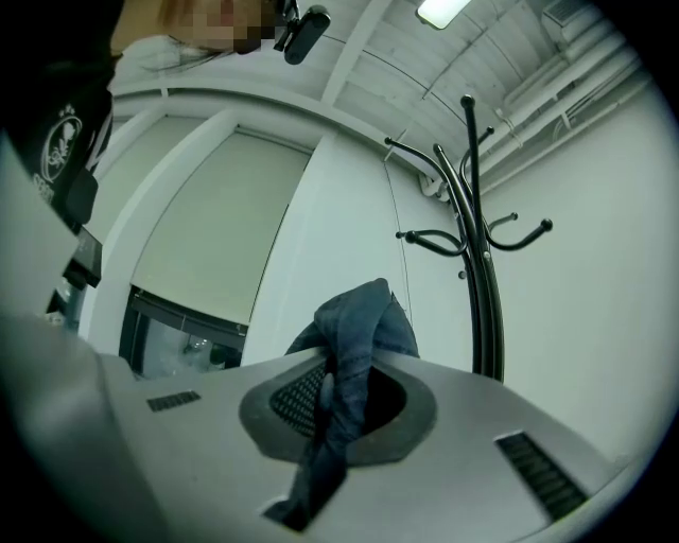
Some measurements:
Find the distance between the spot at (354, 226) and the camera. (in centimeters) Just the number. 88.0
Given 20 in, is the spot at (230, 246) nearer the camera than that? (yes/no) no
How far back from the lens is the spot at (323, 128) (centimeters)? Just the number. 109.2
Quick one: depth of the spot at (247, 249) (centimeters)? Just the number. 79.8
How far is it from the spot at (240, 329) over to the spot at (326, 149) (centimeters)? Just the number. 130.4
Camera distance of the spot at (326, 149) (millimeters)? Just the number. 1022
